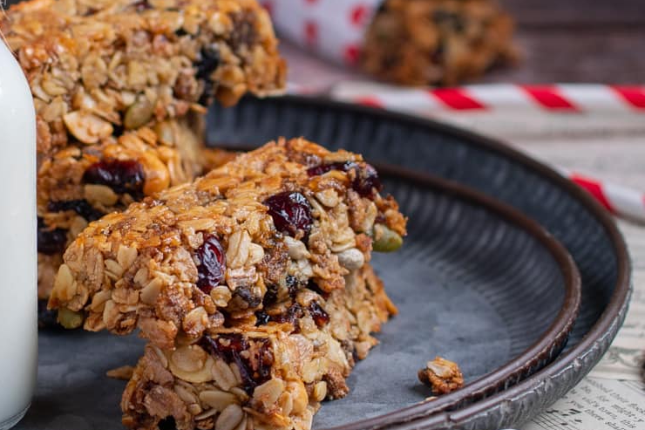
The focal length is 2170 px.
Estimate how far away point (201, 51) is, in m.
0.70
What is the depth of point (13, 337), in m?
0.61
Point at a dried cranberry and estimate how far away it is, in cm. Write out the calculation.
Position in the image: (242, 356)
Edge pixels: (204, 334), (270, 372)
Size in the image = sqrt((270 - 204)^2 + (372 - 334)^2) = 76 px
Physical size: about 2.1 cm
Depth = focal length * physical size / size in the image = 2170 * 2.1 / 76 = 60.0 cm
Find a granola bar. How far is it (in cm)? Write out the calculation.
Position in the image: (229, 243)
Edge pixels: (49, 303), (391, 199)
Size in the image = sqrt((391 - 49)^2 + (303 - 199)^2) = 357 px
Physical size: about 10.1 cm
Depth = focal length * physical size / size in the image = 2170 * 10.1 / 357 = 61.4 cm
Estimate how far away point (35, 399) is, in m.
0.63
